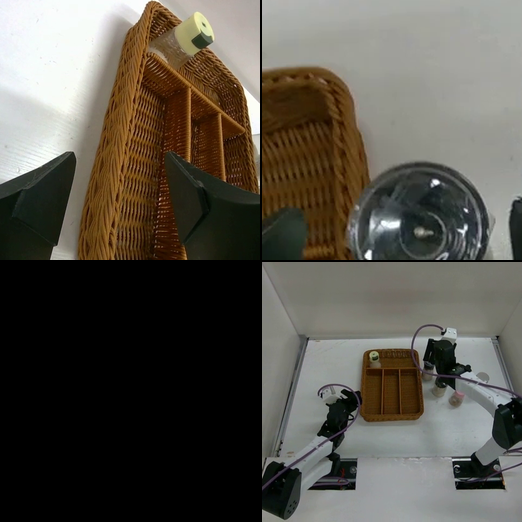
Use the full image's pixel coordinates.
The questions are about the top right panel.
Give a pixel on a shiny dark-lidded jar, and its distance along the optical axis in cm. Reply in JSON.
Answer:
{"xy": [420, 234], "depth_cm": 21.7}

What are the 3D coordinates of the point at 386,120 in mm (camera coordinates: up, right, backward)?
(7, -4, -386)

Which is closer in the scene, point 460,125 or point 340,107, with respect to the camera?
point 340,107

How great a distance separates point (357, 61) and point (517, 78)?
130 millimetres

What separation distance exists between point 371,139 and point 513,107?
0.110 meters

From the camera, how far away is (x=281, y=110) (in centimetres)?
37.2

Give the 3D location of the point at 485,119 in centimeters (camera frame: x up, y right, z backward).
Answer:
(0.8, 7.0, -36.9)

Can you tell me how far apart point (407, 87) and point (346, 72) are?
54 millimetres

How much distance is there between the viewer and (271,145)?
0.386m

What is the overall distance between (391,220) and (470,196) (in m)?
0.037

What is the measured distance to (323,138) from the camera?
0.375 meters

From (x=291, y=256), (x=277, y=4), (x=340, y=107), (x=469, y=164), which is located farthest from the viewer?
(x=277, y=4)

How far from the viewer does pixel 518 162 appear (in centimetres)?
35.2

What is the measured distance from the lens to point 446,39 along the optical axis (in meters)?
0.401

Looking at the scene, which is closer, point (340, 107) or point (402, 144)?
point (340, 107)

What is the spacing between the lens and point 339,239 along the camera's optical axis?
295 mm

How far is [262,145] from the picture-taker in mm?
389

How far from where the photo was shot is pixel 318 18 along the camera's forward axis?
436 mm
